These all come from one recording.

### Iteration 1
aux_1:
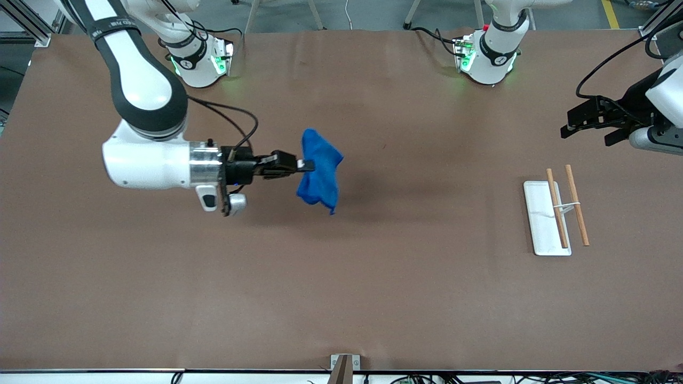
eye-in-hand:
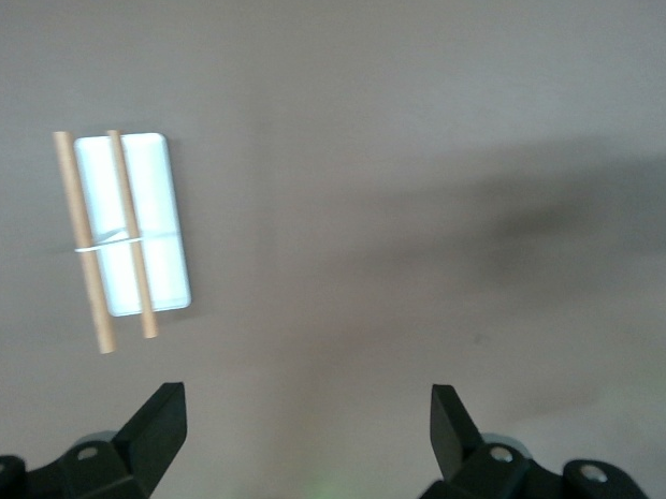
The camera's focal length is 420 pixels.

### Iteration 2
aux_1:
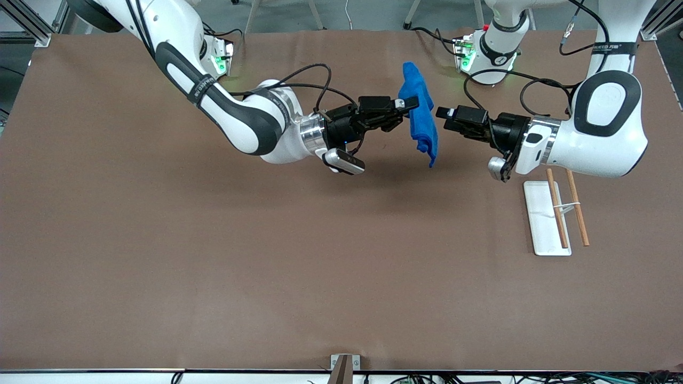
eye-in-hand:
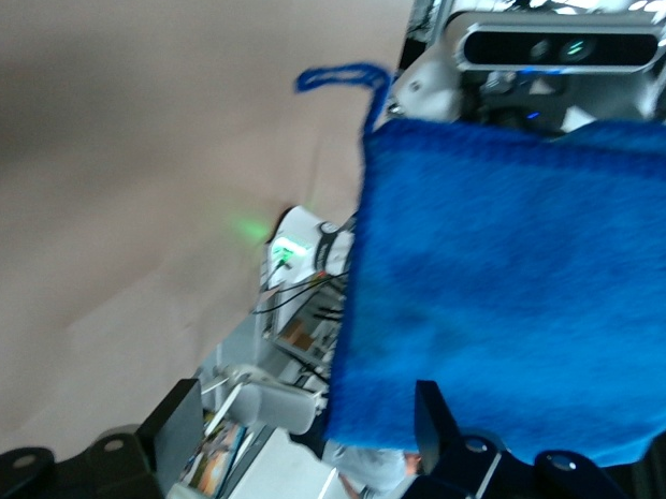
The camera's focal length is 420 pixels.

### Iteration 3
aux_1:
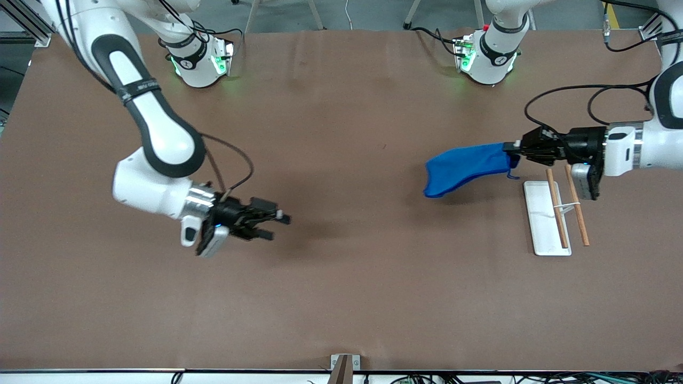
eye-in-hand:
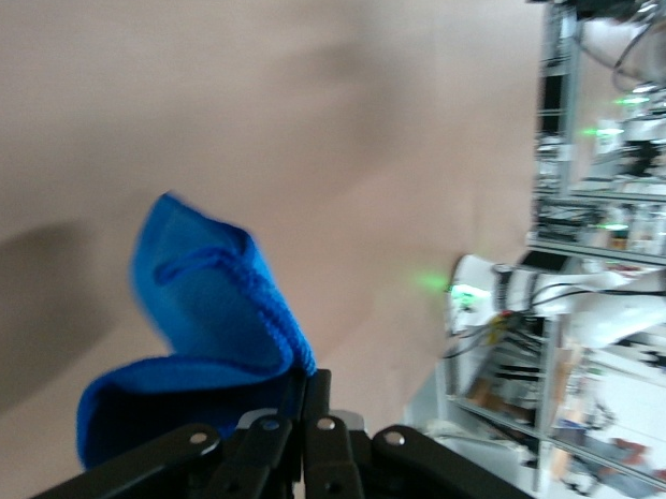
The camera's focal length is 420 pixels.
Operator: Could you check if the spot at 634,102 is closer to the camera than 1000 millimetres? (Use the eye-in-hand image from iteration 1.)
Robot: Yes
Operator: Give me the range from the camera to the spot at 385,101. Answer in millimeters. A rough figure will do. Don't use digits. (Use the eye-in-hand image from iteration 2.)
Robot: One hundred ninety-four millimetres
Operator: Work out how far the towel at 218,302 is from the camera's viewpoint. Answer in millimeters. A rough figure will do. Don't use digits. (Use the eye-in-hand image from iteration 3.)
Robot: One hundred eighty-four millimetres
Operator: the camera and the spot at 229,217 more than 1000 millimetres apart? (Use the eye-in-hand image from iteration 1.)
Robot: No
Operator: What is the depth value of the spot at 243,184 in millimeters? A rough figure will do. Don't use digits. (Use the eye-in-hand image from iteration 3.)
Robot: Five hundred fifty-three millimetres
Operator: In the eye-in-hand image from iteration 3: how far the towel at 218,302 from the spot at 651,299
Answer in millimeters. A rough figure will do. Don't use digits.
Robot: Nine hundred nineteen millimetres
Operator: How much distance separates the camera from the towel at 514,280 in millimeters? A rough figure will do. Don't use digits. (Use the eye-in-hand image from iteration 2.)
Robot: One hundred seventy-two millimetres
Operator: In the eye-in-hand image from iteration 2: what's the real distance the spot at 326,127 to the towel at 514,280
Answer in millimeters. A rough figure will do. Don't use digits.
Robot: Nine hundred seventy-eight millimetres
